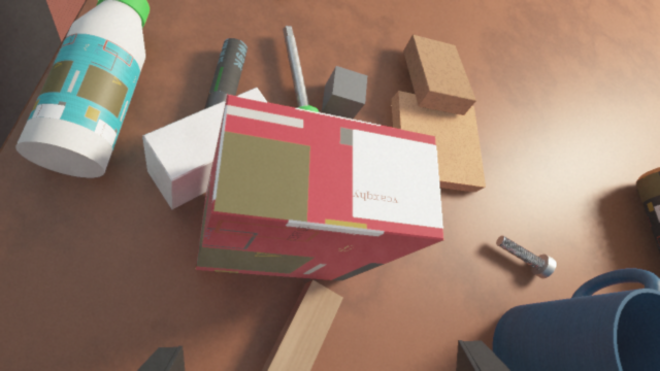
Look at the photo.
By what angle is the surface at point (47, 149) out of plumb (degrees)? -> 0°
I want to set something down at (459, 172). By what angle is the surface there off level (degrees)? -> 0°
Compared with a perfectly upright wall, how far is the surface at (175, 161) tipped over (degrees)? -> 90°
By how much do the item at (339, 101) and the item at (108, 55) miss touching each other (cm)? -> 13.1cm
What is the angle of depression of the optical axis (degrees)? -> 62°
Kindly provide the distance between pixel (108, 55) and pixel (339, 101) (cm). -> 15.7cm
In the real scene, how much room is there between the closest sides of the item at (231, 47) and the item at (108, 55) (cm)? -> 4.5cm
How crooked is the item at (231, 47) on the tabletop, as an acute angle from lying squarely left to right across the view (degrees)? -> 83°
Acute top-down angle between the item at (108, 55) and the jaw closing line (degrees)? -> 82°
